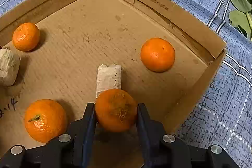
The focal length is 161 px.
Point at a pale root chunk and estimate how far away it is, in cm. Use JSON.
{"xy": [109, 77], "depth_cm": 12.5}
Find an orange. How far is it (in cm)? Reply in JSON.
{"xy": [116, 109], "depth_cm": 10.5}
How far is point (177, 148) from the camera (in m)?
0.068
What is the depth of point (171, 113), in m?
0.132
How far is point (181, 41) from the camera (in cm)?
17.9
